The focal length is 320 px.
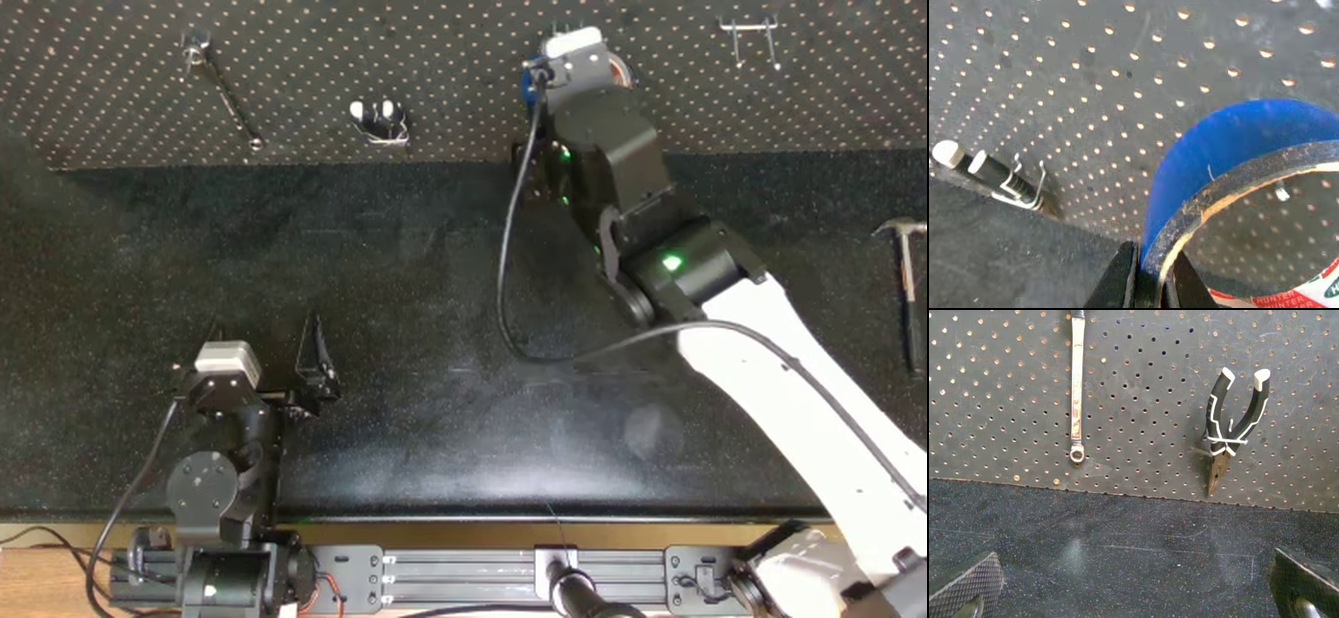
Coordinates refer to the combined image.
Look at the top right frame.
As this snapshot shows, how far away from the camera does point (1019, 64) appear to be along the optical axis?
0.212m

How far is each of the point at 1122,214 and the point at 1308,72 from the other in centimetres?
21.8

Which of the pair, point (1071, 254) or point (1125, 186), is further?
point (1071, 254)

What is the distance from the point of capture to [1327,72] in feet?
0.472

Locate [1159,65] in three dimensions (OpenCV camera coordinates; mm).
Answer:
(14, -49, 172)

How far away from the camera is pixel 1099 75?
0.191 meters

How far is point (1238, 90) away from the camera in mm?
166

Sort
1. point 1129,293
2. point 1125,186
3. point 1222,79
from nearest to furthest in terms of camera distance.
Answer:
point 1129,293 → point 1222,79 → point 1125,186

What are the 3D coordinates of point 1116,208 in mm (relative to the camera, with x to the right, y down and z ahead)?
(-16, 54, 312)

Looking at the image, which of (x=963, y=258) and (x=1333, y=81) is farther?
(x=963, y=258)

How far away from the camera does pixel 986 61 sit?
224mm

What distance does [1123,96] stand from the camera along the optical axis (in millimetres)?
195

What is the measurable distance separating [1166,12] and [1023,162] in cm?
21.7

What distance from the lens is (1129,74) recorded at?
182 millimetres

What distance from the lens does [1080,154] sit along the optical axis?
264mm

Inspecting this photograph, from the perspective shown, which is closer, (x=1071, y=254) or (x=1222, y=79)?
(x=1222, y=79)

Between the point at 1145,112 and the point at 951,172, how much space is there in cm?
32.6

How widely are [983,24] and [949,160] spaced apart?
0.106 meters

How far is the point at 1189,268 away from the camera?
0.260 feet

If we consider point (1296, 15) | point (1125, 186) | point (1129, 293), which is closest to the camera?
point (1129, 293)

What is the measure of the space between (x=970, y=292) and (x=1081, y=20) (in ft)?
1.085

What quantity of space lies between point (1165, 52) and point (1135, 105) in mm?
43

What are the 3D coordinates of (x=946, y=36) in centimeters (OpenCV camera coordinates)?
(-13.0, -8.2, 22.4)
